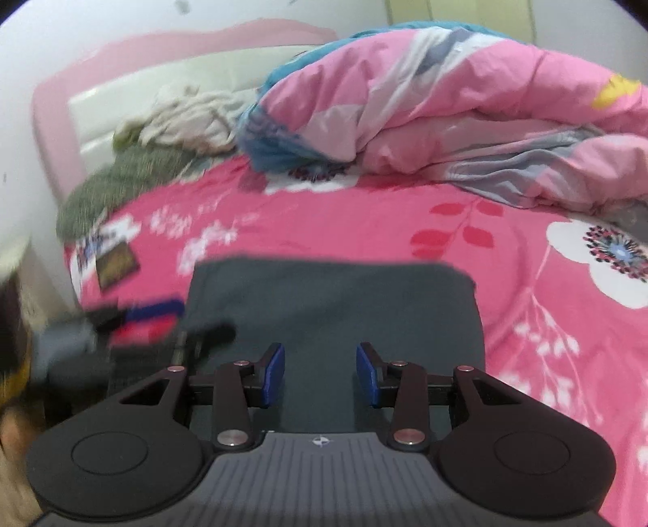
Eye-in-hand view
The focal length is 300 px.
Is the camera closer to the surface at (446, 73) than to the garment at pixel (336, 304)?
no
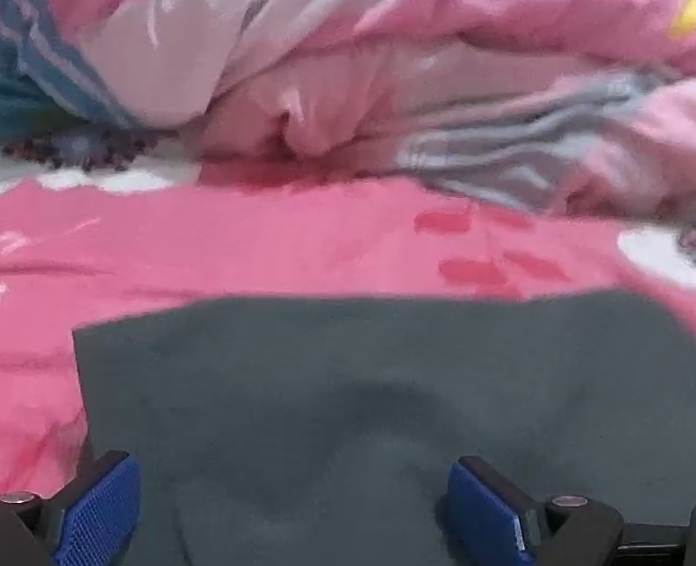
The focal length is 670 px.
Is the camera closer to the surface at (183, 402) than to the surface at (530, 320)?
yes
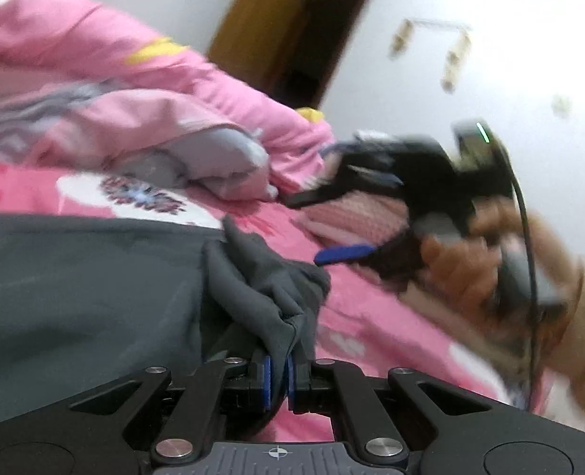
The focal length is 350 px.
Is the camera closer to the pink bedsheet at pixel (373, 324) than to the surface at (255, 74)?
yes
